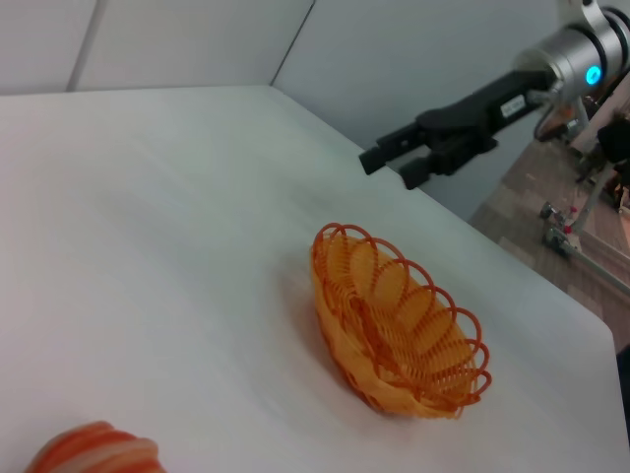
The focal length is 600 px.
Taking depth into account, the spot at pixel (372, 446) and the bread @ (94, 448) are 203 millimeters apart.
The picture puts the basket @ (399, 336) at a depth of 463 millimeters.
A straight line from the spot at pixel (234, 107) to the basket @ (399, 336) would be 413 millimeters long.
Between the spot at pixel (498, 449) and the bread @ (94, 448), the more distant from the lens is the spot at pixel (498, 449).
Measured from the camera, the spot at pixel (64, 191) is 432 millimeters away.
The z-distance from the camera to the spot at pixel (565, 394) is 575 millimeters.
